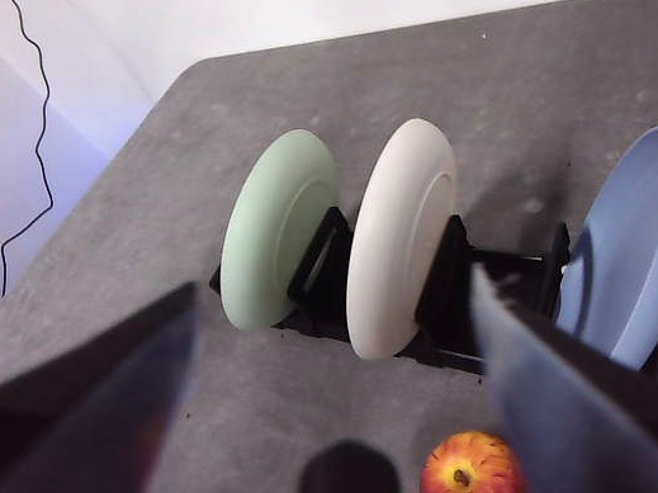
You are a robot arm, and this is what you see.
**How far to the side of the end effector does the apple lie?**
Right: 87 mm

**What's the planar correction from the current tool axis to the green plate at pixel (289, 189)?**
Left: 43 mm, down: 108 mm

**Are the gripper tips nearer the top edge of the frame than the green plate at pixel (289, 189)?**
No

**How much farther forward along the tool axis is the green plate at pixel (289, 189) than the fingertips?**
Around 342 mm

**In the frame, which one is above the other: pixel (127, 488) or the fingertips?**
The fingertips

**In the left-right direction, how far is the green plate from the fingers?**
Left: 43 mm

